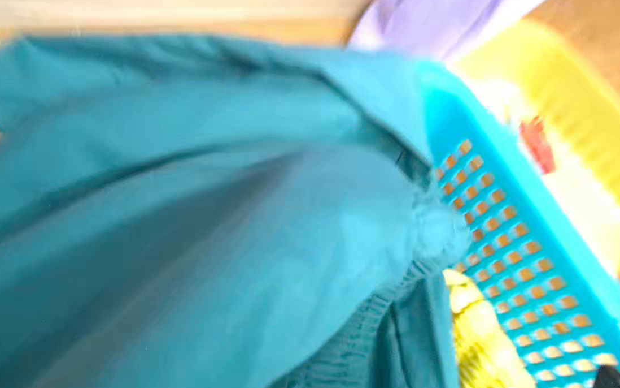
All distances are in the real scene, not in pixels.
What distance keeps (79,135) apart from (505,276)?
201 millimetres

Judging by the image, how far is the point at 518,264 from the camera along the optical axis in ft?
0.631

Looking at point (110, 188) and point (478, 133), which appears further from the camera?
point (478, 133)

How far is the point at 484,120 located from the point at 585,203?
194 millimetres

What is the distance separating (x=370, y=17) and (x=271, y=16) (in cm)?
7.9

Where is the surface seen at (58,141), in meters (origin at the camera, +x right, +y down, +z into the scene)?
(-0.071, -0.015, 0.135)

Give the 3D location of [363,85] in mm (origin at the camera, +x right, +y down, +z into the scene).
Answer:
(24, -44, 162)

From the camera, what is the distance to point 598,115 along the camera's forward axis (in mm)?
276

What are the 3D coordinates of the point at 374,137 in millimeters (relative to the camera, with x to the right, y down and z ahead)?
(30, -24, 168)

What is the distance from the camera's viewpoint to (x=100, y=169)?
0.138 meters

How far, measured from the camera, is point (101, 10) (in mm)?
281

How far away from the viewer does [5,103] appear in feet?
0.516

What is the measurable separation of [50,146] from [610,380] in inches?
6.33

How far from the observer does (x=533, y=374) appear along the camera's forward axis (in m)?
0.206

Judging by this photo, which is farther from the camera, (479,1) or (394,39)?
(394,39)

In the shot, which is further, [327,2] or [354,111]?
[327,2]

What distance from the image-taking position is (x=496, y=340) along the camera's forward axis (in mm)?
187

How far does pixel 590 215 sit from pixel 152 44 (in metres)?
0.341

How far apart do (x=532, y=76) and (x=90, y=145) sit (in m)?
0.326

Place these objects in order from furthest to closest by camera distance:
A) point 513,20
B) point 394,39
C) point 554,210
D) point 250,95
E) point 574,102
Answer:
point 574,102 > point 394,39 > point 513,20 > point 554,210 > point 250,95

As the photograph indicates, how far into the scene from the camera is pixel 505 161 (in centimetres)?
18.0

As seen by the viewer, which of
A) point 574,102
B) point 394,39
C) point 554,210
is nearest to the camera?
point 554,210

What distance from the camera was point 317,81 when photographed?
6.31 inches
